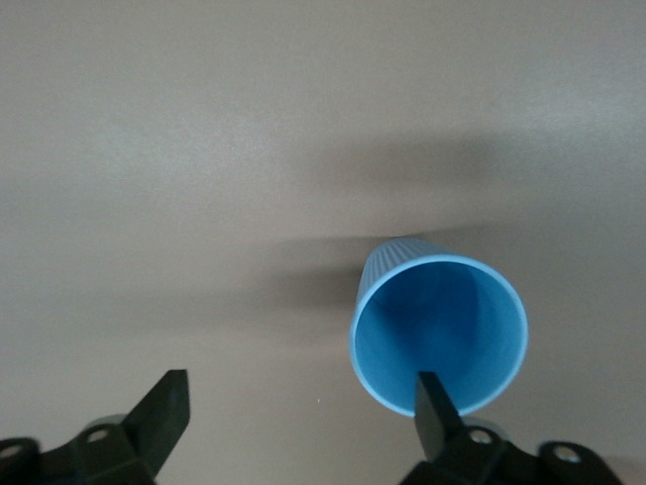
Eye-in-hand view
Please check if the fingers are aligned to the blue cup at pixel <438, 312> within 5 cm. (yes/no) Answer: No.
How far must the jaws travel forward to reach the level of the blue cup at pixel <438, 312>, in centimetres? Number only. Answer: 10.0
